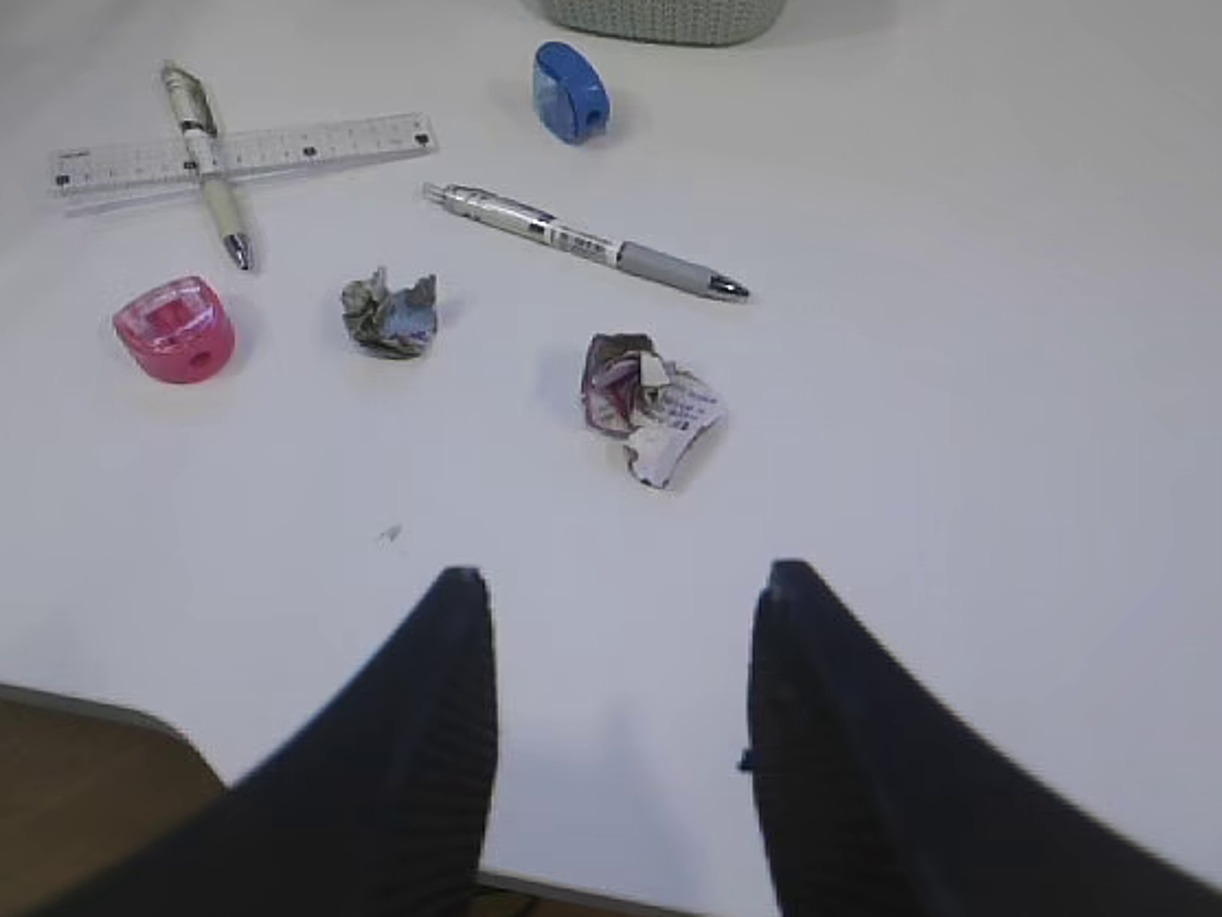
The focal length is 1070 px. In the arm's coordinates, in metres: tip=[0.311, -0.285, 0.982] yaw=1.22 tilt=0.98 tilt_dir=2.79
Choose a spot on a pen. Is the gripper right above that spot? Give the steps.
Pen: at (474, 202)
Spot straight below the gripper: (606, 863)
Error right in the picture ≈ -0.054 m
Error up in the picture ≈ 0.260 m
Picture right, in the arm's axes = (cos(yaw), sin(yaw)) = (cos(1.22), sin(1.22)) = (0.344, 0.939)
Picture up, in the arm's axes = (-sin(yaw), cos(yaw)) = (-0.939, 0.344)
Move = error right * picture right + error up * picture up = -0.054 * (0.344, 0.939) + 0.260 * (-0.939, 0.344) = (-0.263, 0.039) m
New position = tip + move = (0.311, -0.285) + (-0.263, 0.039) = (0.048, -0.246) m
Distance to move = sqrt((-0.263)^2 + 0.039^2) = 0.266 m
Lined up (within 0.02 m)? 0.266 >= 0.02, so no
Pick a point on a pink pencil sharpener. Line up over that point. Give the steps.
Pink pencil sharpener: at (176, 327)
Spot straight below the gripper: (606, 863)
Error right in the picture ≈ -0.160 m
Error up in the picture ≈ 0.188 m
Picture right, in the arm's axes = (cos(yaw), sin(yaw)) = (cos(1.22), sin(1.22)) = (0.344, 0.939)
Picture up, in the arm's axes = (-sin(yaw), cos(yaw)) = (-0.939, 0.344)
Move = error right * picture right + error up * picture up = -0.160 * (0.344, 0.939) + 0.188 * (-0.939, 0.344) = (-0.232, -0.086) m
New position = tip + move = (0.311, -0.285) + (-0.232, -0.086) = (0.079, -0.371) m
Distance to move = sqrt((-0.232)^2 + (-0.086)^2) = 0.247 m
Lined up to begin with (within 0.02 m)? 0.247 >= 0.02, so no
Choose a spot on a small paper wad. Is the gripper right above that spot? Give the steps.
Small paper wad: at (646, 400)
Spot straight below the gripper: (606, 863)
Error right in the picture ≈ 0.016 m
Error up in the picture ≈ 0.152 m
Picture right, in the arm's axes = (cos(yaw), sin(yaw)) = (cos(1.22), sin(1.22)) = (0.344, 0.939)
Picture up, in the arm's axes = (-sin(yaw), cos(yaw)) = (-0.939, 0.344)
Move = error right * picture right + error up * picture up = 0.016 * (0.344, 0.939) + 0.152 * (-0.939, 0.344) = (-0.137, 0.067) m
New position = tip + move = (0.311, -0.285) + (-0.137, 0.067) = (0.174, -0.218) m
Distance to move = sqrt((-0.137)^2 + 0.067^2) = 0.153 m
Lined up (within 0.02 m)? 0.153 >= 0.02, so no
